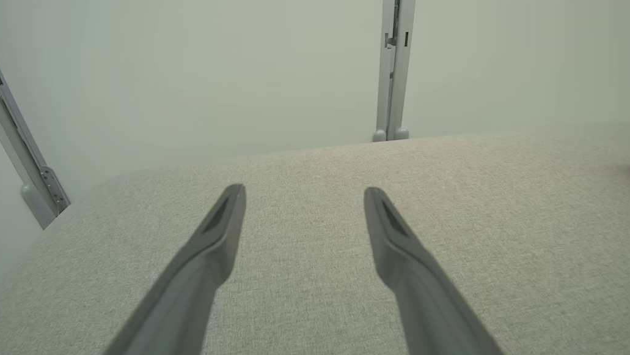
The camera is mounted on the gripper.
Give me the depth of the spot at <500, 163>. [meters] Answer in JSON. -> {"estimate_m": 0.425}
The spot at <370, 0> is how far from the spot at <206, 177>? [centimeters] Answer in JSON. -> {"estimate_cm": 60.5}
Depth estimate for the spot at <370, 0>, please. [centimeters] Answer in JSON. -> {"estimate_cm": 73.3}
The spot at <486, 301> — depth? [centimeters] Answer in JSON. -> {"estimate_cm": 24.1}
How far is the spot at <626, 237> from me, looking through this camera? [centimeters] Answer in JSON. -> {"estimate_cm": 29.2}
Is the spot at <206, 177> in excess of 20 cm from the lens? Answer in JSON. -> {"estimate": true}
